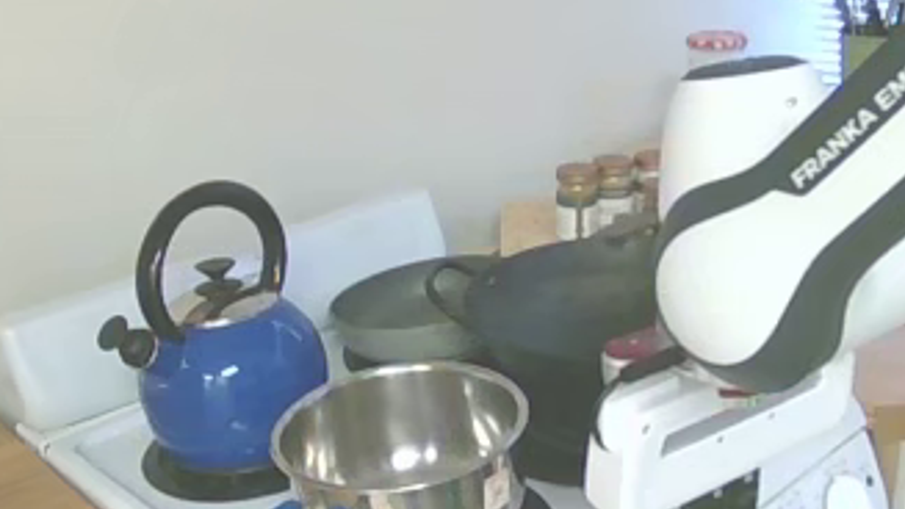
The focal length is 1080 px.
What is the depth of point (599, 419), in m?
0.605
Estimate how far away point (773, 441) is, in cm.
67.2
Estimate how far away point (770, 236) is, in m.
0.454
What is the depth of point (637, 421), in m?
0.600
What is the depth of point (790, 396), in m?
0.674
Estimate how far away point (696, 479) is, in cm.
64.1
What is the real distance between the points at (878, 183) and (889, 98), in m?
0.033
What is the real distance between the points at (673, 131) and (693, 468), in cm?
19.8
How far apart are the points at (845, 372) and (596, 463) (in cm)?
18.5
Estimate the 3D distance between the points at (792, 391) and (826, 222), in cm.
26.0
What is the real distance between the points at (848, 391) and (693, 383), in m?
0.138
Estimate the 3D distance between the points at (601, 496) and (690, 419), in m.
0.068
